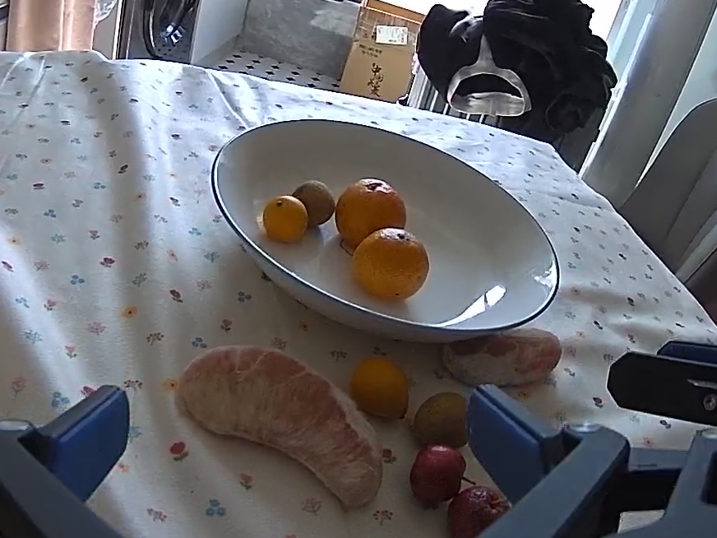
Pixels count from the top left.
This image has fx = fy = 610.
How wide is the big pomelo segment at pixel (284, 416), for grasping purposes?
Answer:
4 cm
Which object, the brown longan at pixel (314, 202) or the big pomelo segment at pixel (284, 416), has more distance to the camera?
Answer:
The brown longan
How much does the big pomelo segment at pixel (284, 416) measure along its longest side?
Answer:
9 cm
